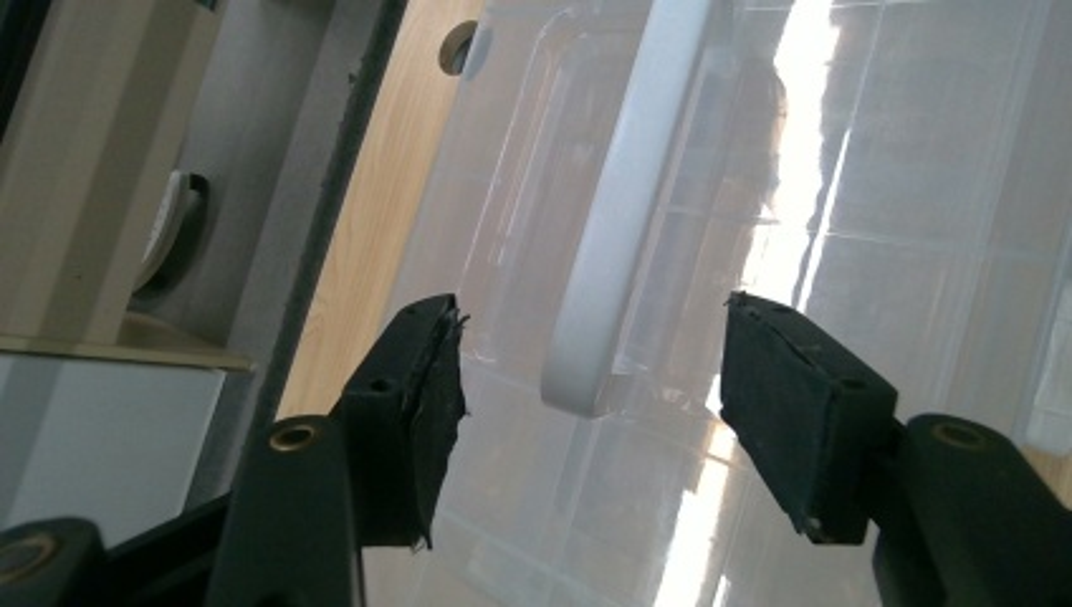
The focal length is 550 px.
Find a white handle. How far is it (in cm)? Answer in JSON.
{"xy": [620, 241], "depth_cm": 11.3}
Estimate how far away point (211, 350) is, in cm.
144.2
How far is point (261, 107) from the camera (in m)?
1.660
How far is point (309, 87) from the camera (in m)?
1.564
